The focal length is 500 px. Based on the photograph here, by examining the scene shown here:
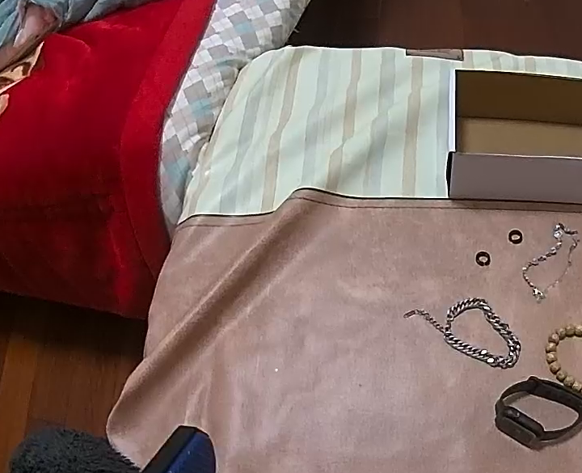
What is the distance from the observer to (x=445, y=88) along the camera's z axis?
542 millimetres

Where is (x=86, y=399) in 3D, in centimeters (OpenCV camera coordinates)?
(-44.6, 31.9, 93.9)

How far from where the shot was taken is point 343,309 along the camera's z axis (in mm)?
437

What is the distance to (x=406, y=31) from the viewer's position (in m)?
1.340

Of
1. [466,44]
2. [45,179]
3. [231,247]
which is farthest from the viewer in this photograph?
[466,44]

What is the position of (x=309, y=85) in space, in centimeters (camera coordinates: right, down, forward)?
(1.6, -18.9, 60.5)

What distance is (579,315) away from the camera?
380 millimetres

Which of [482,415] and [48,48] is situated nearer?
[482,415]

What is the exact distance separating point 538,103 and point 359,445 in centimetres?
40.0

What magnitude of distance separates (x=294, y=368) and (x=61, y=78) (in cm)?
56.0

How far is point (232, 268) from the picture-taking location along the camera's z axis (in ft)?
1.514

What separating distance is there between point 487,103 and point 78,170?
0.492m

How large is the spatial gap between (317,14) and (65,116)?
1.076 m

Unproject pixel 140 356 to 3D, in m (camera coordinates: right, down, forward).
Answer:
(-0.315, 0.230, 0.960)

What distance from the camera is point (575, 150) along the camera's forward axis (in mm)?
470

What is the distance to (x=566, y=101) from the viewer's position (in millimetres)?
467

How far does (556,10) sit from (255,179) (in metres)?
1.319

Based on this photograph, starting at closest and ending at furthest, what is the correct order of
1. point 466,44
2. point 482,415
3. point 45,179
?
point 482,415, point 45,179, point 466,44

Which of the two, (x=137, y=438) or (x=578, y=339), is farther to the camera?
(x=137, y=438)

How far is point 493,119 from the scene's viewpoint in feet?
1.693

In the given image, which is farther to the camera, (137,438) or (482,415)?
(137,438)

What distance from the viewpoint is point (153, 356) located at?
43.3 centimetres

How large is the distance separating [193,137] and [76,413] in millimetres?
677
